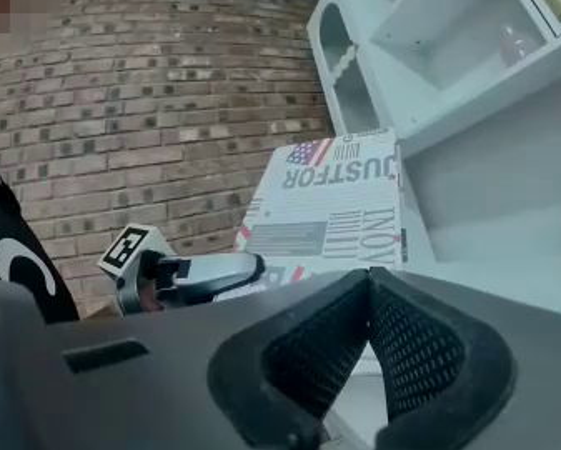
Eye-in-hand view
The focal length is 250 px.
| front-most of pixel 460,115, pixel 523,312 | pixel 523,312 |
| pixel 395,74 vs pixel 297,47 nearer | pixel 395,74 |
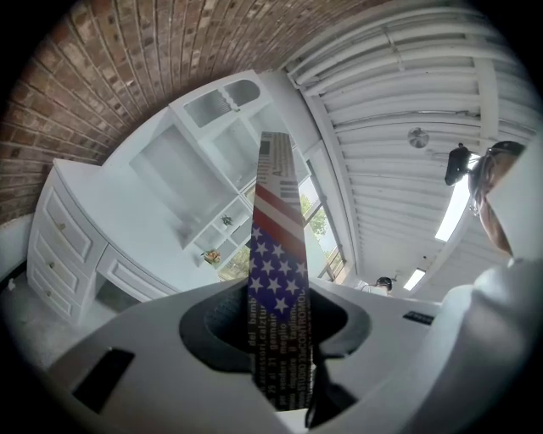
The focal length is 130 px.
| front-most of the book near 277,253, pixel 372,275 | book near 277,253 |
| pixel 337,246 vs pixel 312,207 nearer | pixel 312,207 |
